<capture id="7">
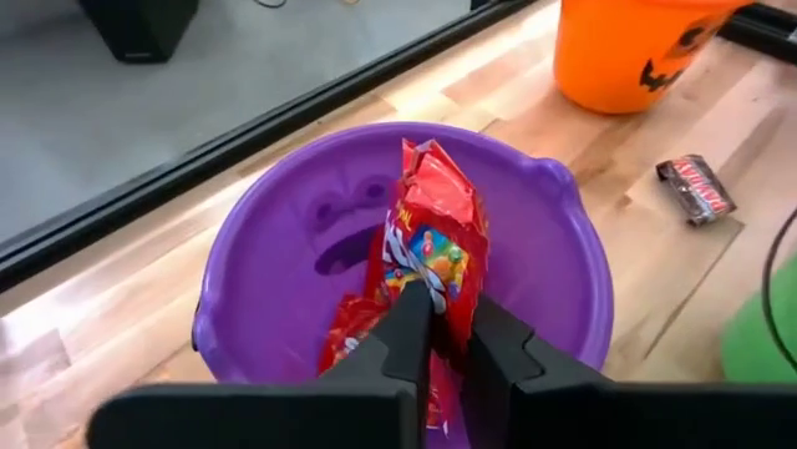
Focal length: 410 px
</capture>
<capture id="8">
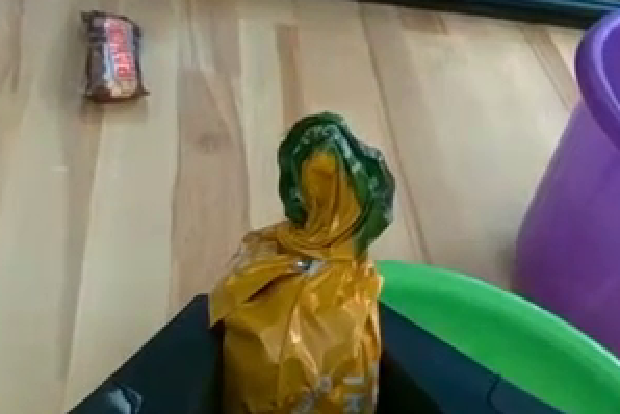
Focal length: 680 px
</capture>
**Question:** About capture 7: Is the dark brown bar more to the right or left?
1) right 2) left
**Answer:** 1)

